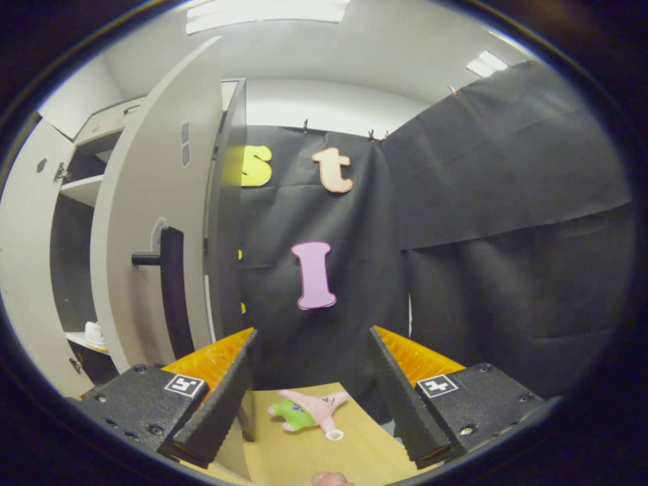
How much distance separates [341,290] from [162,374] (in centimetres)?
87.3

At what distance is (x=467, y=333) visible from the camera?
2.149 feet

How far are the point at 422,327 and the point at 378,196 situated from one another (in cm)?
74.6

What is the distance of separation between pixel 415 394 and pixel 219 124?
0.502 metres

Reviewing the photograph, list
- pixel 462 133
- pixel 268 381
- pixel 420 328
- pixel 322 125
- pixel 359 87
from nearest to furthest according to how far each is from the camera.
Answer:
pixel 462 133 → pixel 268 381 → pixel 420 328 → pixel 322 125 → pixel 359 87

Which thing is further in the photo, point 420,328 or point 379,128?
point 379,128

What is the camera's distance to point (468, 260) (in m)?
0.679

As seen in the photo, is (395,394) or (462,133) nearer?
(395,394)

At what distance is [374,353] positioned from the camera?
0.124m

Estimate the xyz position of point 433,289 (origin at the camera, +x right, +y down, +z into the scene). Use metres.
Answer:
(0.474, 0.222, 0.830)

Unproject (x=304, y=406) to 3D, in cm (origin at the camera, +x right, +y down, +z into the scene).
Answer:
(-5.0, 55.5, 46.7)

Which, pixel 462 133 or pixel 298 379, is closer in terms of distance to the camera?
pixel 462 133

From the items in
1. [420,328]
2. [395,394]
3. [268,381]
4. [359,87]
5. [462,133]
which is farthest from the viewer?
[359,87]

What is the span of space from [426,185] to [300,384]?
115.9cm

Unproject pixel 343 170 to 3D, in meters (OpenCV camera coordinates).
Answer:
(0.102, -0.408, 1.014)

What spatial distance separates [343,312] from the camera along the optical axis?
0.890 m

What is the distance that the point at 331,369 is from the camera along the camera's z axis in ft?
2.744

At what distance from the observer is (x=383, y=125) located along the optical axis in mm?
1161

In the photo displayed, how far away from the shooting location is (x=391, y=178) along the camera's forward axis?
1039mm

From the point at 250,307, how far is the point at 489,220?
973 millimetres

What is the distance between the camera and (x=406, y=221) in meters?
0.959

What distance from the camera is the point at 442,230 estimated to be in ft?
2.579

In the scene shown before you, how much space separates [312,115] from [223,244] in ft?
3.617
